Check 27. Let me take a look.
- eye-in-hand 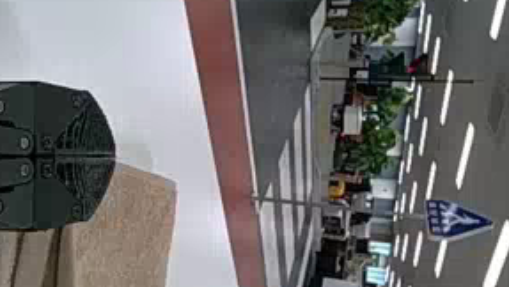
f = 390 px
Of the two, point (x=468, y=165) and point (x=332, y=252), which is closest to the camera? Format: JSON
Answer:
{"value": "point (x=468, y=165)"}
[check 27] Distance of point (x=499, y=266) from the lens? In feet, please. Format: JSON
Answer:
{"value_ft": 15.0}
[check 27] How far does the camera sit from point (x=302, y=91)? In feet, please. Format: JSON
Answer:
{"value_ft": 19.9}
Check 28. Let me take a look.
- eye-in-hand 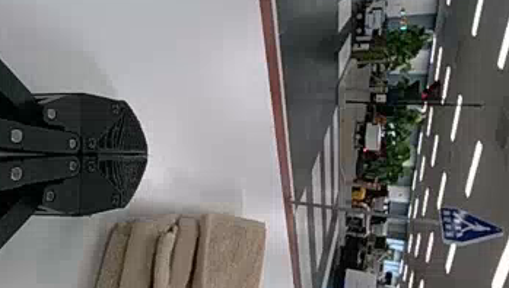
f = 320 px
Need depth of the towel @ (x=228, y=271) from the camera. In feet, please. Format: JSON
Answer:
{"value_ft": 1.0}
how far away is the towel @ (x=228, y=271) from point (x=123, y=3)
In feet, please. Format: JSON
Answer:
{"value_ft": 0.8}
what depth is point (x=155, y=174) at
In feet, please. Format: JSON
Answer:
{"value_ft": 0.8}
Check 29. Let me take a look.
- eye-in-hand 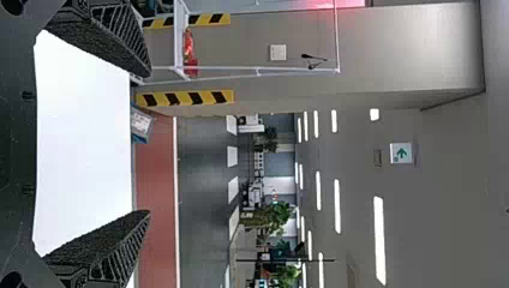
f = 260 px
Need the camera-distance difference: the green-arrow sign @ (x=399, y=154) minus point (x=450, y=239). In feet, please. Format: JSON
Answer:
{"value_ft": 1.7}
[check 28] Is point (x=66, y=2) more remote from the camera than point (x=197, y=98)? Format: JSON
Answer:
{"value": false}
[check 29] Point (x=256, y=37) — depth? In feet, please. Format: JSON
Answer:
{"value_ft": 6.8}
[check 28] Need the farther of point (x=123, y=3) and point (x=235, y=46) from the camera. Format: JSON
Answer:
{"value": "point (x=235, y=46)"}
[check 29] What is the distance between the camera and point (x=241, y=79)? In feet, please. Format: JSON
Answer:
{"value_ft": 6.7}
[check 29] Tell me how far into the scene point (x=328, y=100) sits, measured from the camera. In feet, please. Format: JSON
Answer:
{"value_ft": 7.4}
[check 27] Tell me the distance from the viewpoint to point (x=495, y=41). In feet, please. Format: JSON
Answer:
{"value_ft": 18.3}
